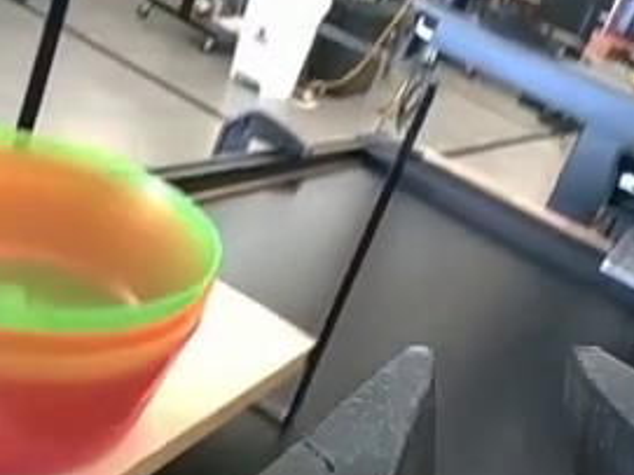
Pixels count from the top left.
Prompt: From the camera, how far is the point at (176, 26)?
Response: 15.5 feet.

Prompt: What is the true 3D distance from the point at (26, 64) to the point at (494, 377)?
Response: 10.6 feet.

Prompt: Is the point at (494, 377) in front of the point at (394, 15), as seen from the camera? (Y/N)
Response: Y.

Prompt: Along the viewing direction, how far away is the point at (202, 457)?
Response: 1.1 feet.

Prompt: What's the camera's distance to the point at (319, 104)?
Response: 14.5 feet.

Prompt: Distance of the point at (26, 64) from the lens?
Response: 10.9 feet.

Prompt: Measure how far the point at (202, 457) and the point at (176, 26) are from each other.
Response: 15.3 feet.

